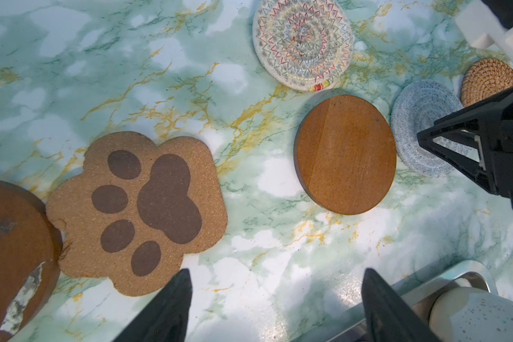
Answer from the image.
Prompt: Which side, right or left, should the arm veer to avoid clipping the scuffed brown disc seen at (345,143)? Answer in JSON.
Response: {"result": "left"}

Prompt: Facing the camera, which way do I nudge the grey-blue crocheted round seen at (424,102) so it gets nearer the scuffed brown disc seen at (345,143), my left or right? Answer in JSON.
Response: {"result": "right"}

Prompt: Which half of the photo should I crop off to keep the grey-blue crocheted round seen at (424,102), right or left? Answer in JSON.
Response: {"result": "left"}

